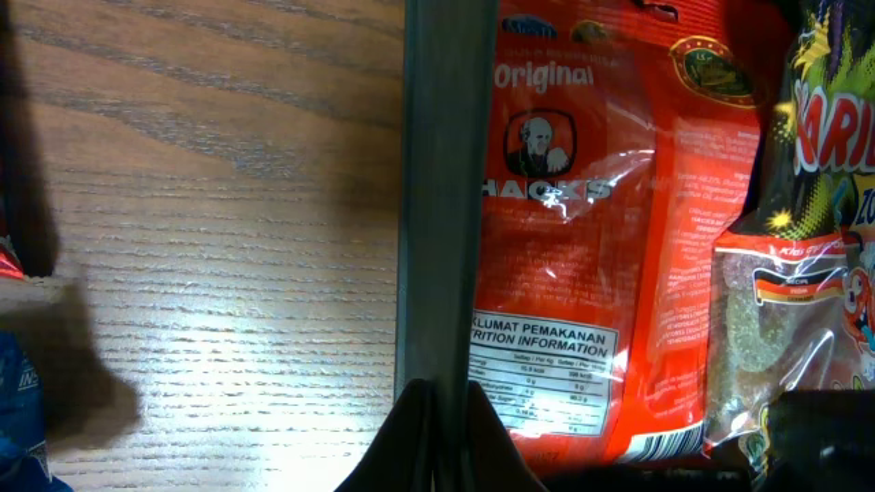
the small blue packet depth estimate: 0.114 m.
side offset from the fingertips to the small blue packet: Left: 0.107 m.
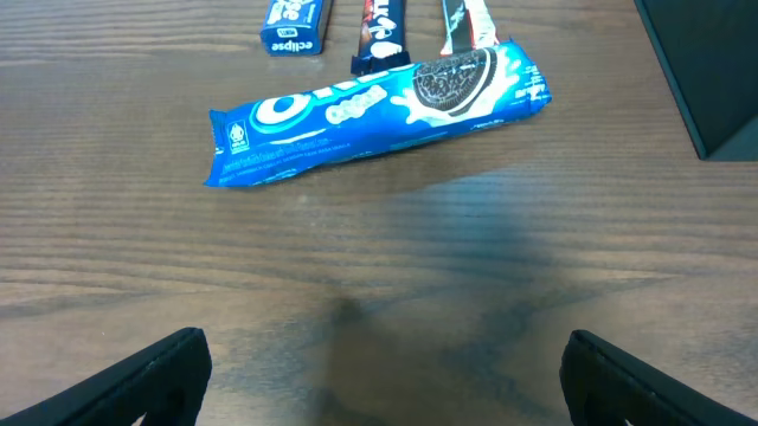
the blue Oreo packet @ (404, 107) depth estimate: 0.192 m.
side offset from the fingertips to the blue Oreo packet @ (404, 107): Right: 0.012 m.
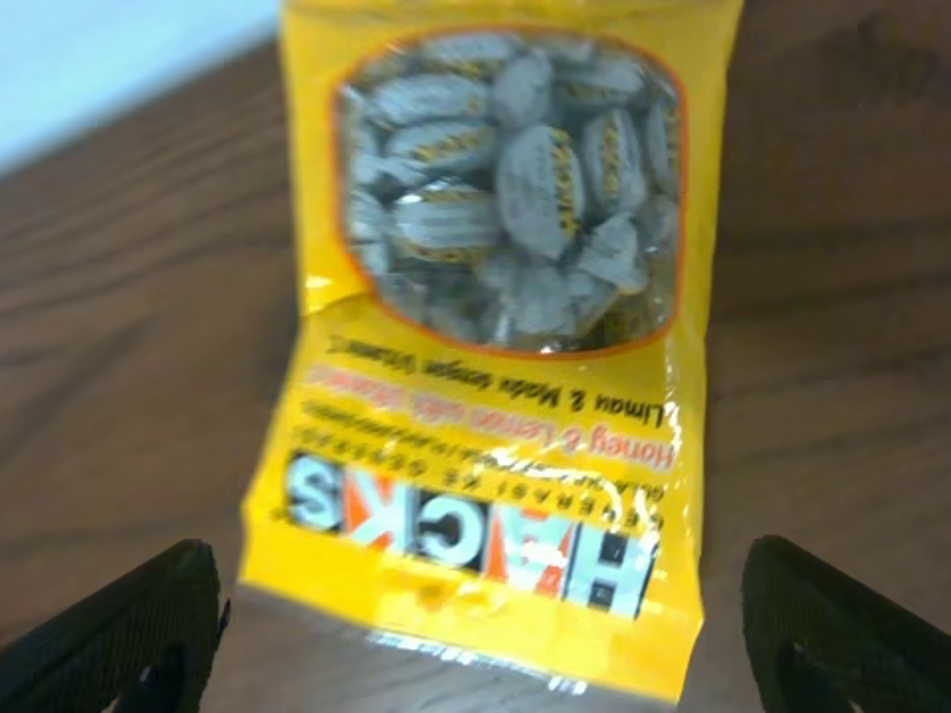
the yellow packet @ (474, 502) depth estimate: 0.147 m.
